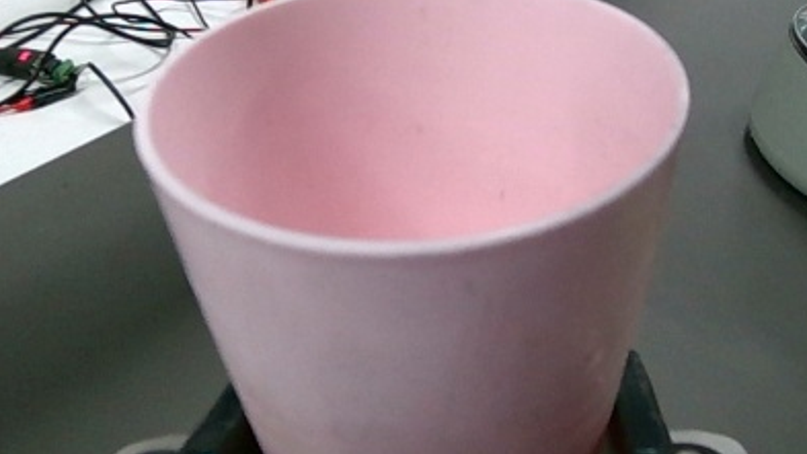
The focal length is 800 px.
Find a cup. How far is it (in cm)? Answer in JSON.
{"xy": [409, 173], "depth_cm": 14.9}
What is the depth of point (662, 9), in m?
1.088
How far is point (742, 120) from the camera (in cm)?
89.7
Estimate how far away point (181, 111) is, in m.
0.111
